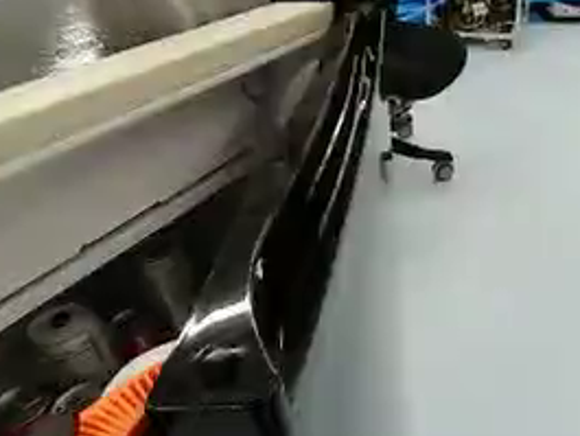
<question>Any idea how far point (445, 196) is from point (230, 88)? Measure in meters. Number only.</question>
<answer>1.24</answer>
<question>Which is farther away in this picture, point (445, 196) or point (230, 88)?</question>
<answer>point (445, 196)</answer>
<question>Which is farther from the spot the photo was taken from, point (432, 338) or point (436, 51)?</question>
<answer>point (436, 51)</answer>
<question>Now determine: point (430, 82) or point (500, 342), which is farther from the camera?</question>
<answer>point (430, 82)</answer>
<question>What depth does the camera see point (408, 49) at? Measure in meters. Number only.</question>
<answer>1.59</answer>
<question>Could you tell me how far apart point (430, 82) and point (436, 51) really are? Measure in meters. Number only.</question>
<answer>0.15</answer>
